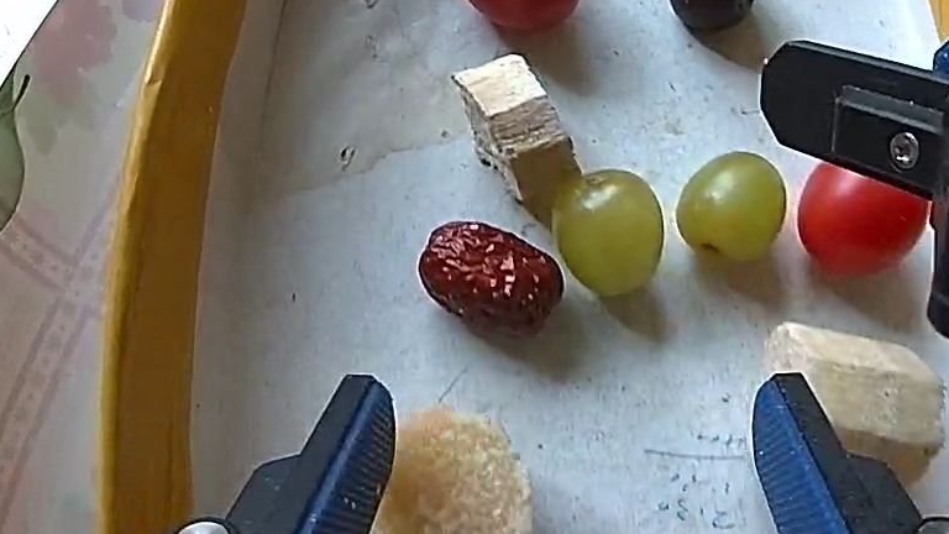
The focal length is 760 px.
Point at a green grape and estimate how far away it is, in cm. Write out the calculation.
Position in the image: (606, 215)
Opposite edges: (591, 174), (630, 291)
Span in pixels = √((630 - 591)² + (291 - 174)²) = 123 px
Real span ≈ 2.6 cm
Distance = focal length × real span / span in pixels = 760 × 2.6 / 123 = 16.1 cm
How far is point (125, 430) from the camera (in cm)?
10.5
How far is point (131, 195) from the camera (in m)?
0.11
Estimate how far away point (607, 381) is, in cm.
16.2
